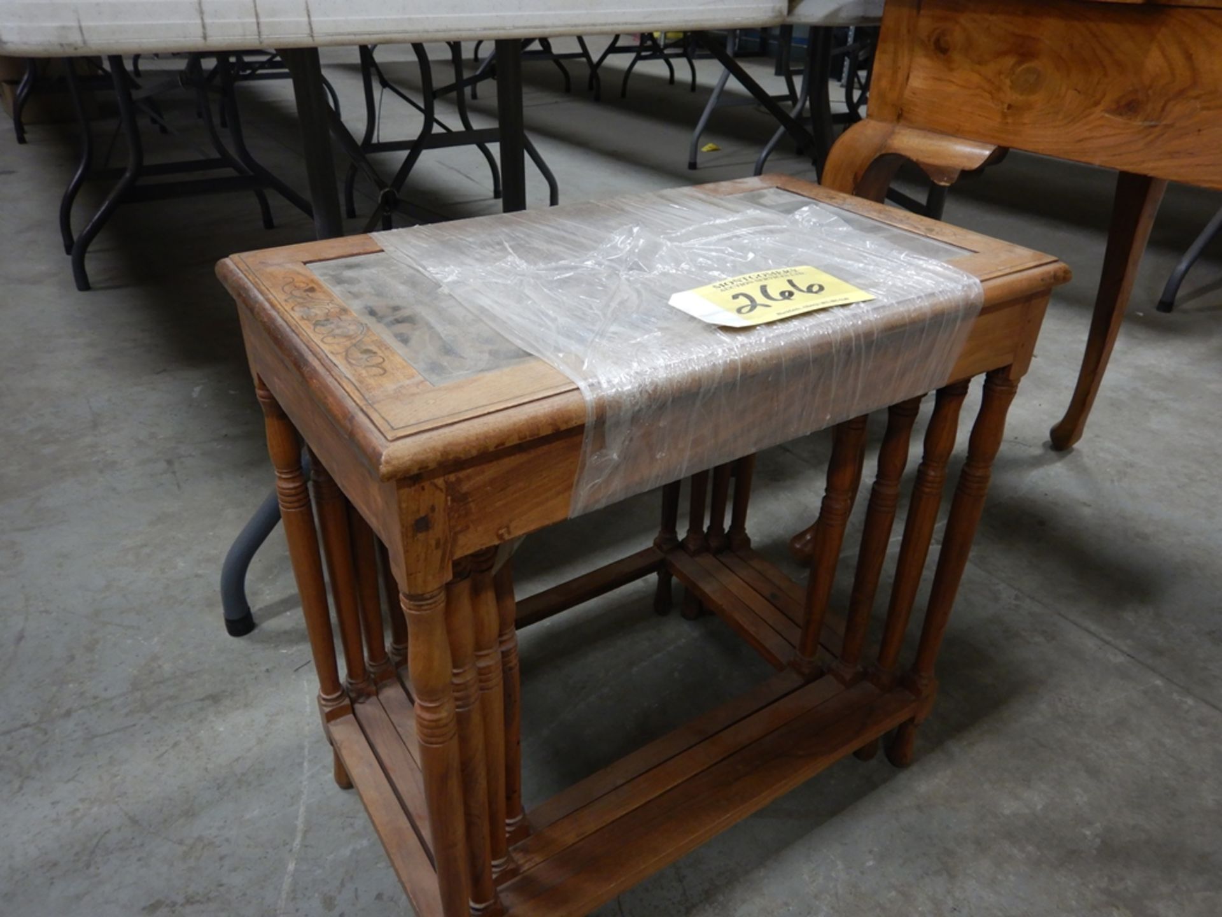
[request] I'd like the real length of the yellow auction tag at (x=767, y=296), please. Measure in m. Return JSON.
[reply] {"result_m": 0.133}
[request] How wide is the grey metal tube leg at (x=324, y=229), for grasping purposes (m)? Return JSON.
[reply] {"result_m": 0.026}
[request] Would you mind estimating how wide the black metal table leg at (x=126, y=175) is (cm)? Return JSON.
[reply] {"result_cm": 2.7}
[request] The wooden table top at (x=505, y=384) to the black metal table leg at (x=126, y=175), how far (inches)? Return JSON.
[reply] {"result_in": 67.3}
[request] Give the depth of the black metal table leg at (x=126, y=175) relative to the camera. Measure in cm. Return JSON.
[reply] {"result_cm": 208.4}
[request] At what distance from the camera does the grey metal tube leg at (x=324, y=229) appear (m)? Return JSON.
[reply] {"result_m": 1.194}
